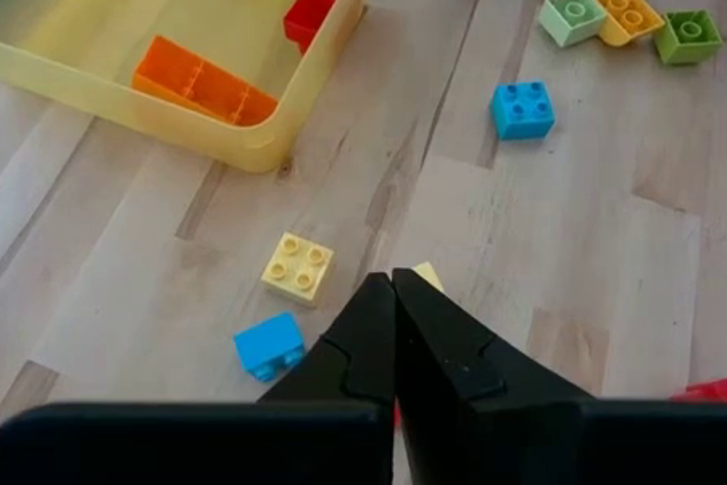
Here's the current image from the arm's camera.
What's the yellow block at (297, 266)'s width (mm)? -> 31 mm
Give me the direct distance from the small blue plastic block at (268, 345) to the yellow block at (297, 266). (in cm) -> 5 cm
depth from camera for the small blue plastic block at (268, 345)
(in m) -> 0.26 m
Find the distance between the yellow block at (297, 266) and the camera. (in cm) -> 30 cm
